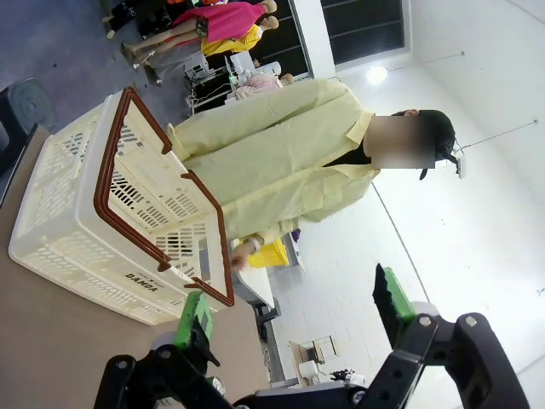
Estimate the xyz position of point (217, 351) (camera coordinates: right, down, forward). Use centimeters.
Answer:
(-18.8, 40.7, 87.1)

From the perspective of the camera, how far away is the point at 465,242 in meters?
4.251

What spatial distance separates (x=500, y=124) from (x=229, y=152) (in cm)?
529.6

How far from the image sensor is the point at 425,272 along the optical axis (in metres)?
4.268

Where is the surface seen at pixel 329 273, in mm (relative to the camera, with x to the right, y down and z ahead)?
(803, 853, 4719)

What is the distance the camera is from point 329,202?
96.0cm

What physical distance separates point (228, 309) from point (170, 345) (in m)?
1.042

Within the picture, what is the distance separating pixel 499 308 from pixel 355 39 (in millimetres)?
5415

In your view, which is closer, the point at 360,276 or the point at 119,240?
the point at 119,240

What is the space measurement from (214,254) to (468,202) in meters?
5.104

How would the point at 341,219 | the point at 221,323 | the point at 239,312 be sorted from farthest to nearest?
the point at 341,219 → the point at 239,312 → the point at 221,323

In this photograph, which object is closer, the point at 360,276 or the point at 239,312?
the point at 239,312

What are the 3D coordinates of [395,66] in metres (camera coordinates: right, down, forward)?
(2.538, -3.297, 5.801)

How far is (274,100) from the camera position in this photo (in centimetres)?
82.9

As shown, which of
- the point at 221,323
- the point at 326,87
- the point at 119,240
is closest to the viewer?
the point at 119,240

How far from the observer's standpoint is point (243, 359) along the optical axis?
103.7 cm

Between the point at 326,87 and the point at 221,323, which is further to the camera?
the point at 221,323

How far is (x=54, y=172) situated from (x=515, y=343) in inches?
201.26

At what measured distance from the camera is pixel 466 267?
406.7cm

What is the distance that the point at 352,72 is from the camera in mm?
6080

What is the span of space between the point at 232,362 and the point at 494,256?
15.286ft

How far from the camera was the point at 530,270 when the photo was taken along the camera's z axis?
143.32 inches

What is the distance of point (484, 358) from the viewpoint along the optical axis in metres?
0.071
